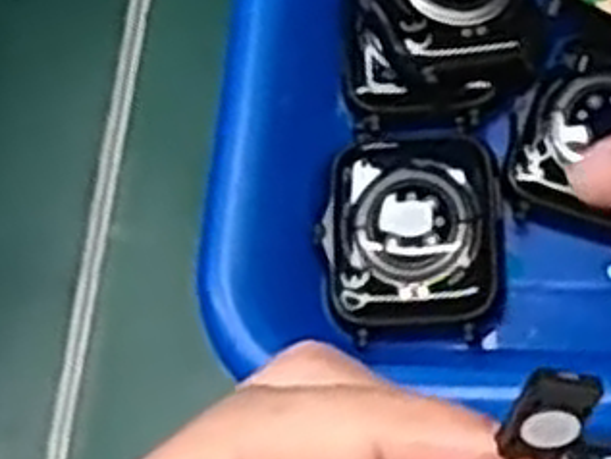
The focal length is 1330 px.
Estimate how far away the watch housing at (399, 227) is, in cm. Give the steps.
Edge pixels: (411, 139), (411, 334)
Real size ~ 4.0 cm
Size in pixels = 334 - 139 = 195 px
Distance from the camera = focal length * real size / size in pixels = 1330 * 4.0 / 195 = 27.3 cm
